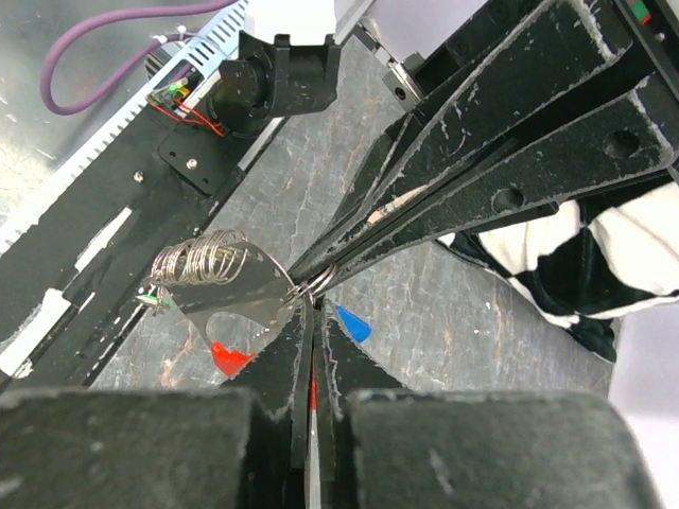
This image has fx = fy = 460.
[request] In this picture, how far from the camera is the point at x=675, y=278? Spell it out.
[reply] fifty-four centimetres
[request] In this picture, how far from the camera is the point at x=6, y=212? Spell it out.
[reply] thirty-six centimetres
[request] In this picture, how far from the camera is the point at x=321, y=346? Spell it out.
[reply] ten centimetres
[request] In this picture, how far from the camera is the point at x=40, y=112? Spell it out.
[reply] thirty-nine centimetres
[request] In this picture, how far from the camera is the point at x=503, y=487? Spell it out.
[reply] three centimetres
